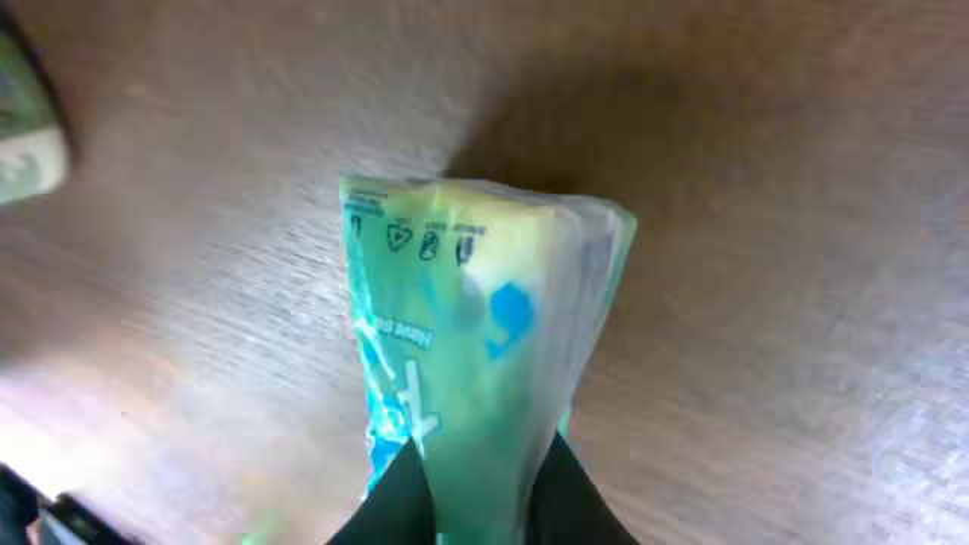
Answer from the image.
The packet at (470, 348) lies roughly 3.6 centimeters from the fingertips.
